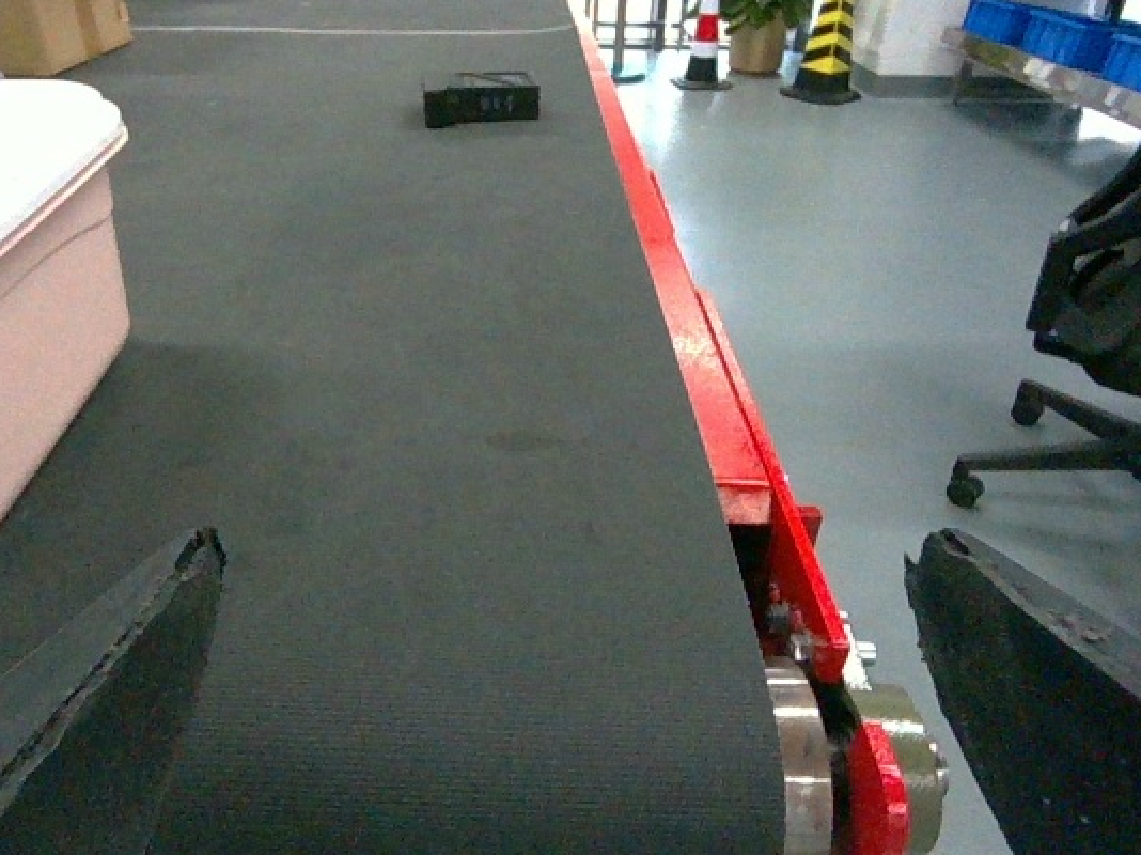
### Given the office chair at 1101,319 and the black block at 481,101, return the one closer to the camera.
The closer one is the black block.

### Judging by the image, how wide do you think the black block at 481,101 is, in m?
Just about 0.063 m.

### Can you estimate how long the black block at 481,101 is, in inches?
My estimate is 5.3 in.

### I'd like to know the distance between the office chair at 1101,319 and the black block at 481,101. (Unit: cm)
Straight line: 110.5 cm.

